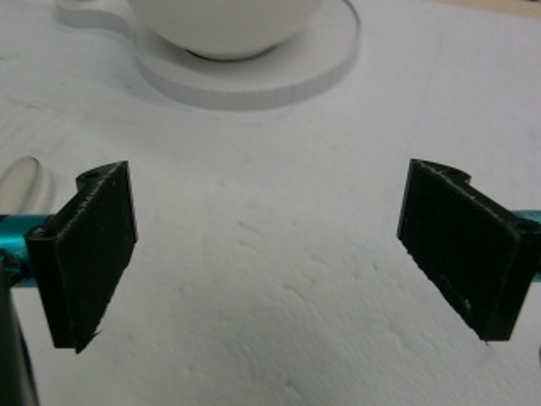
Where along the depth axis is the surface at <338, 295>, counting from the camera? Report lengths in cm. ~16.1 cm.
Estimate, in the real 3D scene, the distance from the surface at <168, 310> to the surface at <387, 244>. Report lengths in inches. ~4.1 in.
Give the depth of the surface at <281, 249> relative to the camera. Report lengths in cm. ~17.4 cm.
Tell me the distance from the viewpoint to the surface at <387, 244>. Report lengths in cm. ~17.7 cm.
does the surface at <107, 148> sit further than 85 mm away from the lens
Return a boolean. True
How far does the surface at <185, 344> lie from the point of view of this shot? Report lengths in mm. ~146 mm.
